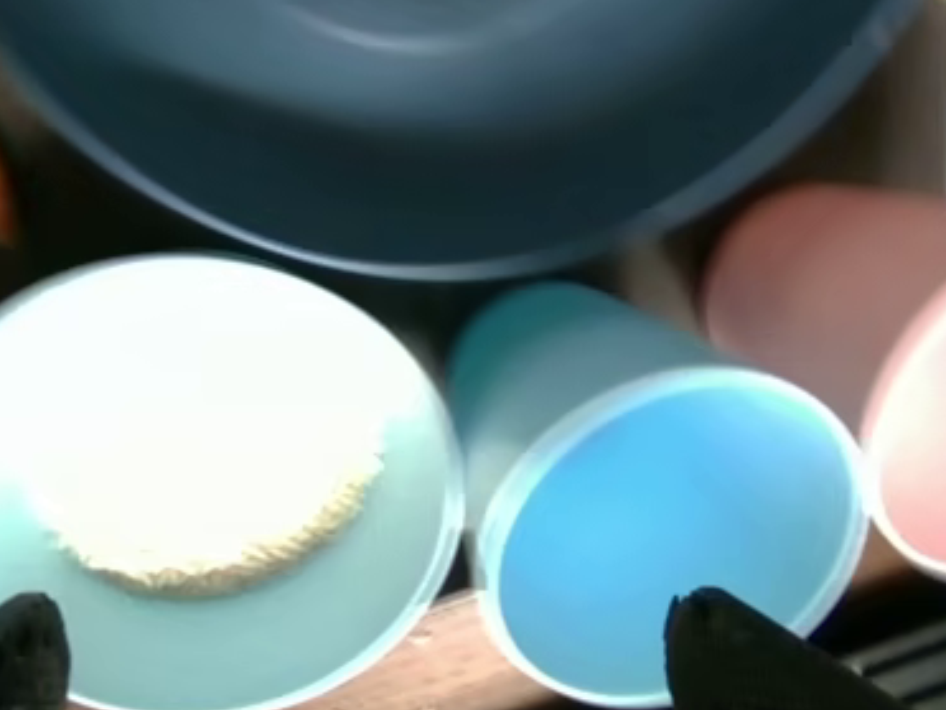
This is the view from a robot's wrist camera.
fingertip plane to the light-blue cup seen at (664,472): 9.3 centimetres
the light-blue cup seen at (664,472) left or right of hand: right
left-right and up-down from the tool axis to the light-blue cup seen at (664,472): right: 7.1 centimetres and down: 4.3 centimetres
